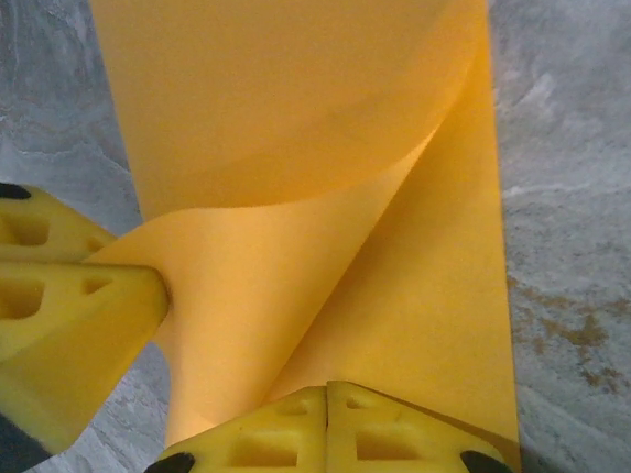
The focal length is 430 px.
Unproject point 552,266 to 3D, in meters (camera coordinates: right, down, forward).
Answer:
(0.033, 0.004, 0.059)

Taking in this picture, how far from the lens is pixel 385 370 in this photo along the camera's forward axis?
0.08 meters

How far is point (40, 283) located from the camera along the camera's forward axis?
8.6 cm

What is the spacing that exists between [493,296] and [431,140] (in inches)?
1.02

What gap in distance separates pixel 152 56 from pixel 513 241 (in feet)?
0.29

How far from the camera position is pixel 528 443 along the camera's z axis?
68 millimetres

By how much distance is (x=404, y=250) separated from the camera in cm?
7.3

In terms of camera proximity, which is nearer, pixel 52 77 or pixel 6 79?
pixel 52 77

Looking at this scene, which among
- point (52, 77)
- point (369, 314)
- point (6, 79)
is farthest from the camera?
point (6, 79)

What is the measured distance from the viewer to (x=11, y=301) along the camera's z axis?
3.39 inches

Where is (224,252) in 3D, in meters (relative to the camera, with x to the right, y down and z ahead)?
(-0.018, 0.003, 0.087)

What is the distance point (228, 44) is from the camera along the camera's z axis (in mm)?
85

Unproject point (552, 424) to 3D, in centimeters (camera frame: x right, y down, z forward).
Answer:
(3.7, 2.9, 6.5)

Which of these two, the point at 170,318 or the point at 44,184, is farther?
the point at 44,184

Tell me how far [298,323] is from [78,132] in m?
0.10

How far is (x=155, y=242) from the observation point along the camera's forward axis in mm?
95

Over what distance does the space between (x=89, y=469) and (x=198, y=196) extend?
0.668 ft

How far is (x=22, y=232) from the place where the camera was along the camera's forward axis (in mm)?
98

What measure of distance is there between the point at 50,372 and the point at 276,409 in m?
0.04

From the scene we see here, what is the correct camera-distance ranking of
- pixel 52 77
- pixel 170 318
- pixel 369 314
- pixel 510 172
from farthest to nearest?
pixel 52 77 > pixel 170 318 > pixel 369 314 > pixel 510 172

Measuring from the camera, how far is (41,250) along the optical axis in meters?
0.09

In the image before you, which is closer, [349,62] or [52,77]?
[349,62]

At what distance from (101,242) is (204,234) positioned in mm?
29
